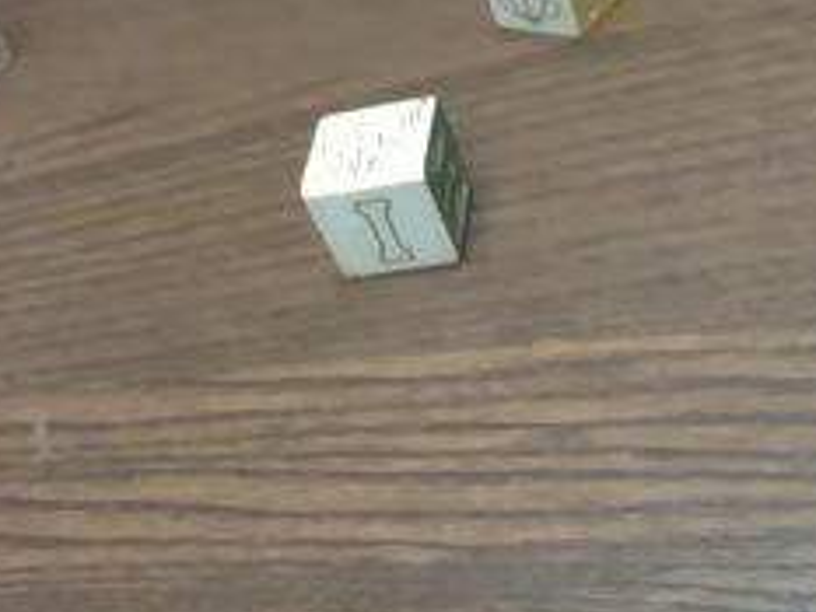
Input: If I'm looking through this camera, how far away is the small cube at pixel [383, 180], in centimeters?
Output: 25.9
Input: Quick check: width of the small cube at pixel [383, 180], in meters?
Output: 0.039
